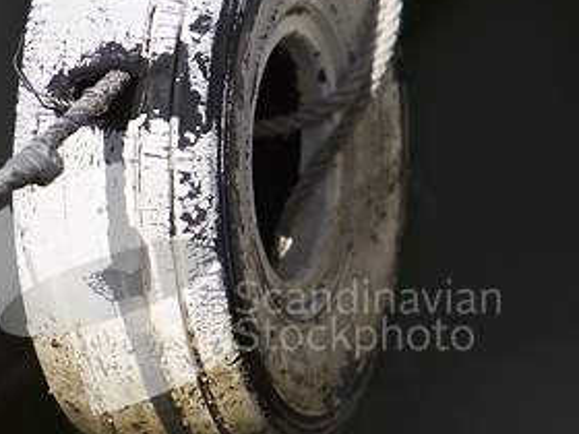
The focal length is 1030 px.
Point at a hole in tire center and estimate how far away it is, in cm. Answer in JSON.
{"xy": [276, 149], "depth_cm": 74.7}
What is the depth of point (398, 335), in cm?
102.7
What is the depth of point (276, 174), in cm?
75.2
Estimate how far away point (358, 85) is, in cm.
68.1
